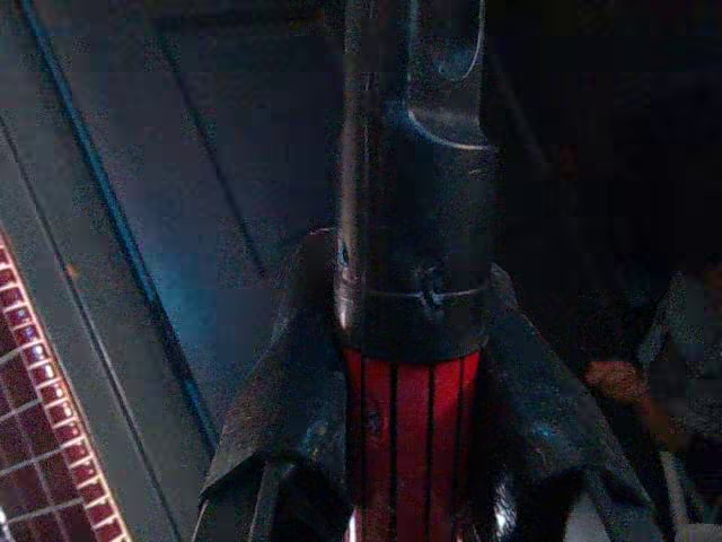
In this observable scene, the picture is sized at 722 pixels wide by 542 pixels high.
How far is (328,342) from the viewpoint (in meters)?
0.067

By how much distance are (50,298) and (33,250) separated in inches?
2.15

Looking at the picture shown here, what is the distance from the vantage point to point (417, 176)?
57mm

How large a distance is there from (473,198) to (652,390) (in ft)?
3.452

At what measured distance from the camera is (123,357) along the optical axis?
508 millimetres

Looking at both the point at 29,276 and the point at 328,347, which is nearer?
the point at 328,347

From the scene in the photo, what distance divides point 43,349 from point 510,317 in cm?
52.9

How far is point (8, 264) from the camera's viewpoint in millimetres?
461

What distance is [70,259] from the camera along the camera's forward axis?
1.647ft

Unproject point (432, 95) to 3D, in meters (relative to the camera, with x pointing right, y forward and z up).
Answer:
(0.009, 0.058, 0.022)

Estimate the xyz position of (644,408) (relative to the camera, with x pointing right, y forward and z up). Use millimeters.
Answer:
(559, 912, -277)

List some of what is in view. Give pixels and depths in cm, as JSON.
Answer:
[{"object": "handle", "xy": [411, 435], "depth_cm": 6.3}]

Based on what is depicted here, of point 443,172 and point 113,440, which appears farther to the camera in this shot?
point 113,440

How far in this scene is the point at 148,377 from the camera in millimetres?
518

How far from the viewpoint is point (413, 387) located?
0.061 metres

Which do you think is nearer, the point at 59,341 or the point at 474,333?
the point at 474,333

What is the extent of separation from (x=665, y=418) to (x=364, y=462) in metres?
1.049

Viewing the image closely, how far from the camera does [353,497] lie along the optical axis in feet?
0.223
